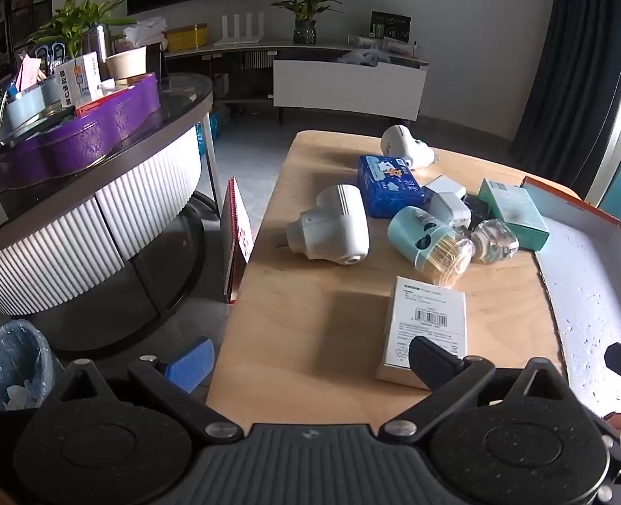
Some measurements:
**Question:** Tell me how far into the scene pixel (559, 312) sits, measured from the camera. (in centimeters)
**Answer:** approx. 22.6 cm

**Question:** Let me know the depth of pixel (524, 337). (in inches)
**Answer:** approx. 8.2 in

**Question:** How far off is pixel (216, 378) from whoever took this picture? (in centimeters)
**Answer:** approx. 18.4 cm

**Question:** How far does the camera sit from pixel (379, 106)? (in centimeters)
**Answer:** approx. 106.9 cm

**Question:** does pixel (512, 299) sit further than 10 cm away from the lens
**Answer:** yes

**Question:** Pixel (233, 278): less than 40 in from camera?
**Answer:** yes

